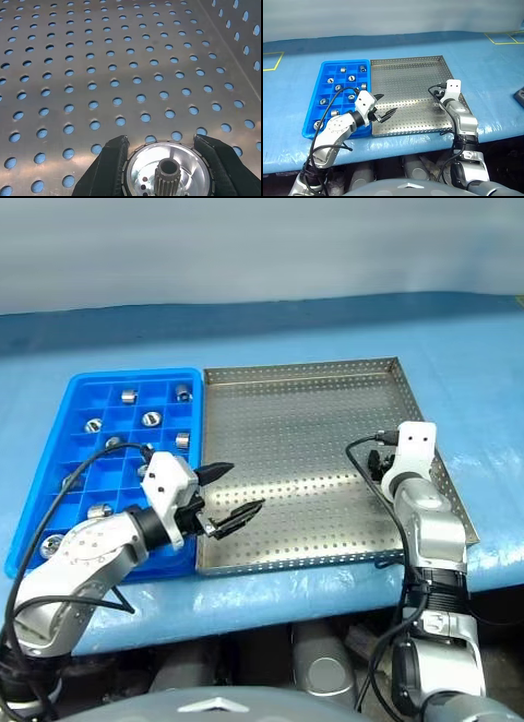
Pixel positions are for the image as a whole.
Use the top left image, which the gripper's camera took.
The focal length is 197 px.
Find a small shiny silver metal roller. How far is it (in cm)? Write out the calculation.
Pixel: (168, 188)
Edge pixels: (122, 189), (211, 189)
Apparent span = 211 - 122 = 89 px
True span: about 3.3 cm
Depth = focal length * true span / apparent span = 197 * 3.3 / 89 = 7.3 cm
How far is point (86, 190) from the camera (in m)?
0.062
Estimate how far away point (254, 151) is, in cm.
12.4
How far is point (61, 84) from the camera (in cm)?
15.0
